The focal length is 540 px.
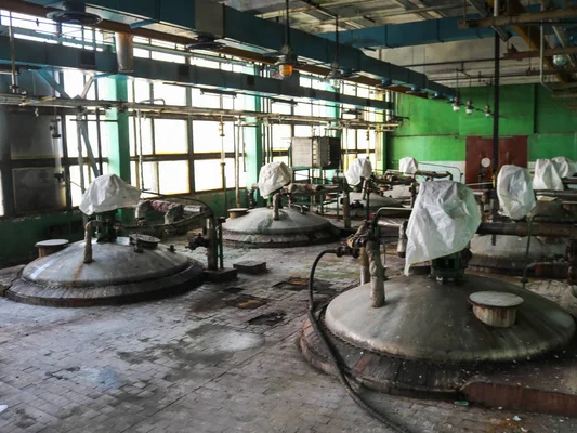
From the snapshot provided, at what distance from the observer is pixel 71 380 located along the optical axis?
5.41 m

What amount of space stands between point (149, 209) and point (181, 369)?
4.87m

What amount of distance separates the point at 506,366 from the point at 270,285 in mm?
4867

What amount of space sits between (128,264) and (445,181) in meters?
5.41

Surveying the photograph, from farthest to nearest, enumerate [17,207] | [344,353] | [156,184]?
[156,184] → [17,207] → [344,353]

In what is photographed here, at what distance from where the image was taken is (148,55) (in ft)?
46.2

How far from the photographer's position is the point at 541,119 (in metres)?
24.1

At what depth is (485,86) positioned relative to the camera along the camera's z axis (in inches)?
995

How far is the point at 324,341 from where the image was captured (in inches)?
220

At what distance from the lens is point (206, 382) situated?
529 centimetres

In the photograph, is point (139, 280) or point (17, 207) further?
point (17, 207)

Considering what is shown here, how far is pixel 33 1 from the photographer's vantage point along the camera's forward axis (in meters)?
5.66

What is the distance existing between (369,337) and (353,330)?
24 centimetres

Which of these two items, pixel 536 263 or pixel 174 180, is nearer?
pixel 536 263

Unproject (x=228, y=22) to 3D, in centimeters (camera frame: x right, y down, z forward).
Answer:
(-87, -282, 781)

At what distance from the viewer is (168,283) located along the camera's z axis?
865cm

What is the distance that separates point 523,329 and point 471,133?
2214cm

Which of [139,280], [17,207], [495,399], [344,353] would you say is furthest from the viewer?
[17,207]

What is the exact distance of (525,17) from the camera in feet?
15.6

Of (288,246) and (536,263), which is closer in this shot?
(536,263)

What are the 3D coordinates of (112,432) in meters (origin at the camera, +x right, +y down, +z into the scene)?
(-1.44, 1.77, 4.40)

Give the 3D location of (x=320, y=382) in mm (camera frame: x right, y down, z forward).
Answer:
(314, 1605, 5185)

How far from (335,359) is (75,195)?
8.83 metres
